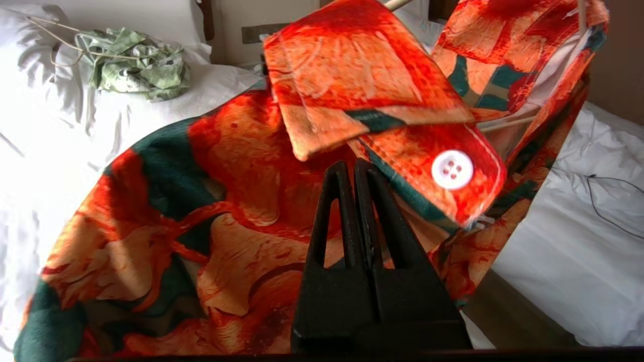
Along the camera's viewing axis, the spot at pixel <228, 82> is 107 centimeters out.
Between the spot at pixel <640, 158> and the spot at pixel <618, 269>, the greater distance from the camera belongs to the spot at pixel <640, 158>.
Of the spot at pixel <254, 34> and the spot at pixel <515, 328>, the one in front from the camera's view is the spot at pixel <515, 328>.
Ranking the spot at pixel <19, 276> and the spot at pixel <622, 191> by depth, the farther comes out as the spot at pixel <622, 191>.
